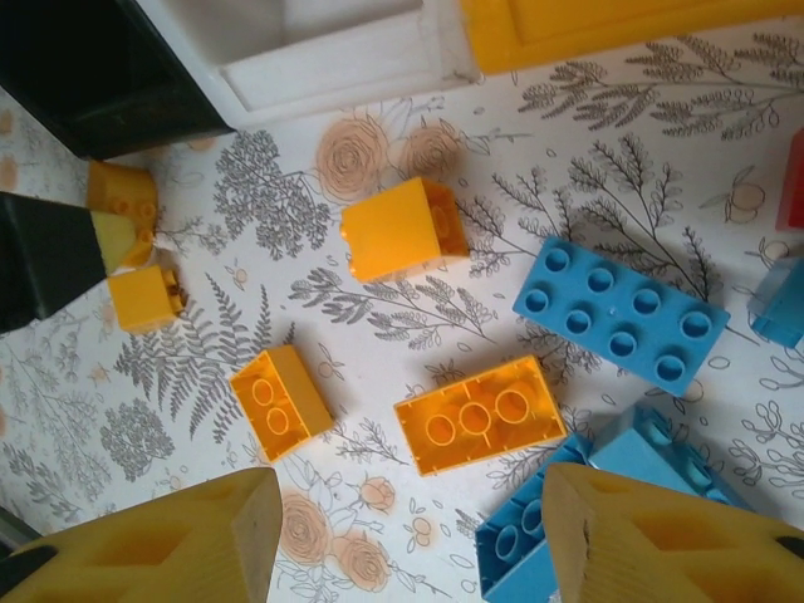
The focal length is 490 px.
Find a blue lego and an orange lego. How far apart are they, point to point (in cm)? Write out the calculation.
Blue lego: at (657, 332), depth ≈ 16.2 cm
Orange lego: at (498, 411), depth ≈ 18.7 cm
Gap in the image plane ≈ 5.8 cm
Depth gap = 18.7 - 16.2 = 2.5 cm
Distance = √(gap in the image plane² + depth gap²) = √(5.8² + 2.5²) = 6.3 cm
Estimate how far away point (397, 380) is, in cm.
23.0
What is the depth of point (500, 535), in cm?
19.2
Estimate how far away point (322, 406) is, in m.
0.24
